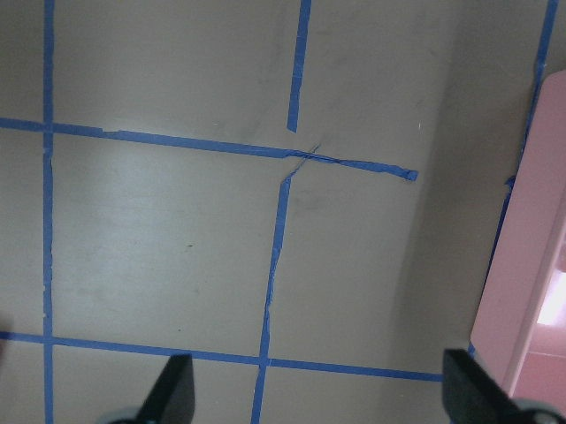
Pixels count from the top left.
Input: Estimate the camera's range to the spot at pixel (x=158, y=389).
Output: 0.121m
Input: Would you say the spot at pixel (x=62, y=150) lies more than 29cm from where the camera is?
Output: yes
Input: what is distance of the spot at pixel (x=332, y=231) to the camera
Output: 0.434m
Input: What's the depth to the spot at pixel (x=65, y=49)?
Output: 0.396m
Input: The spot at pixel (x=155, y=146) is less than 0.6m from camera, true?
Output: yes
